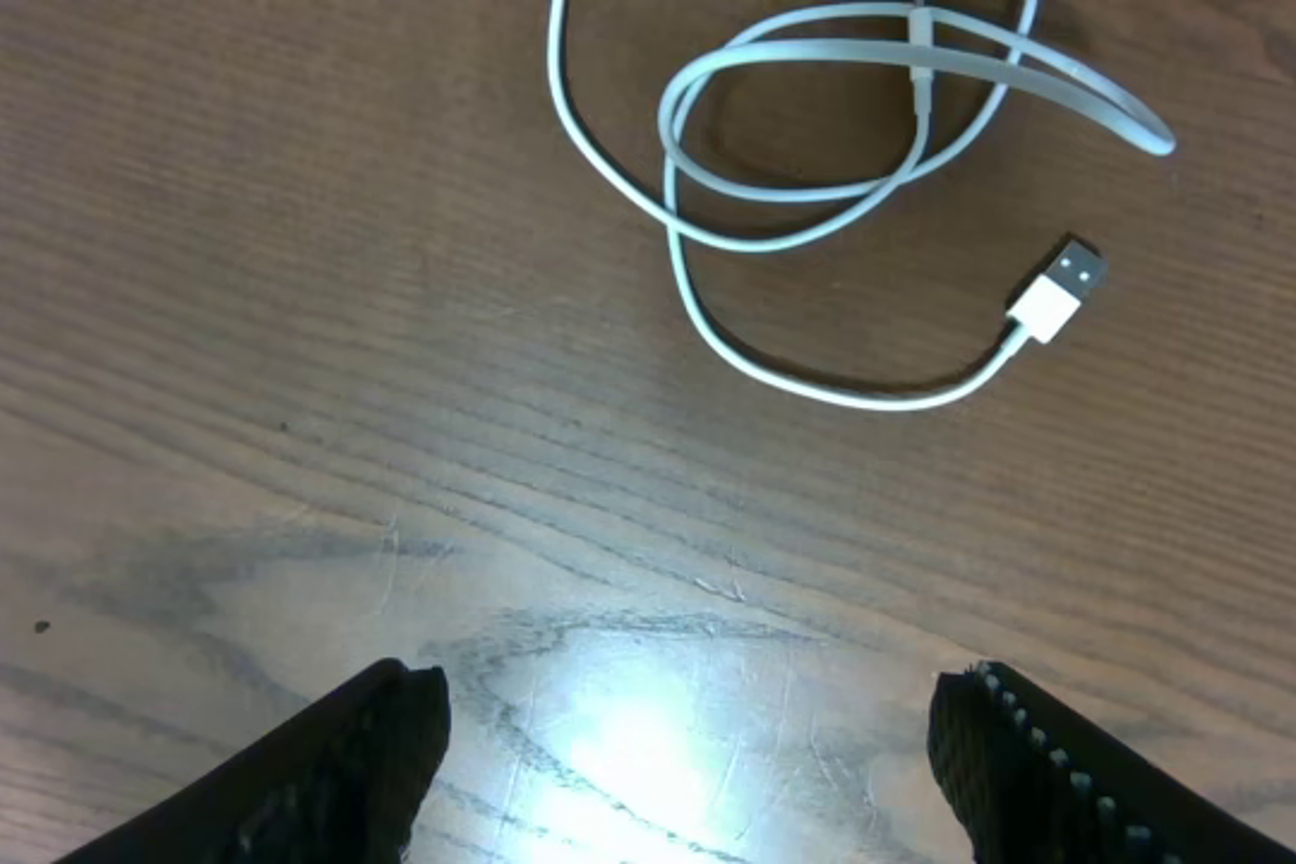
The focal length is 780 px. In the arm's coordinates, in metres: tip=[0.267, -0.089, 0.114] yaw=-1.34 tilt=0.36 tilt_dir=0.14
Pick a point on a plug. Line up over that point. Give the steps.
Plug: pixel (1057, 291)
Going straight down, the gripper lands at: (674, 510)
Error right in the picture ≈ 0.103 m
Error up in the picture ≈ 0.061 m
Picture right, in the arm's axes = (cos(yaw), sin(yaw)) = (cos(-1.34), sin(-1.34)) = (0.229, -0.973)
Picture up, in the arm's axes = (-sin(yaw), cos(yaw)) = (0.973, 0.229)
Move = error right * picture right + error up * picture up = 0.103 * (0.229, -0.973) + 0.061 * (0.973, 0.229) = (0.083, -0.086) m
Target = tip + move = (0.267, -0.089) + (0.083, -0.086) = (0.350, -0.175) m
Length of the move = sqrt(0.083^2 + (-0.086)^2) = 0.120 m
Lined up to begin with (within 0.02 m)? 0.120 >= 0.02, so no
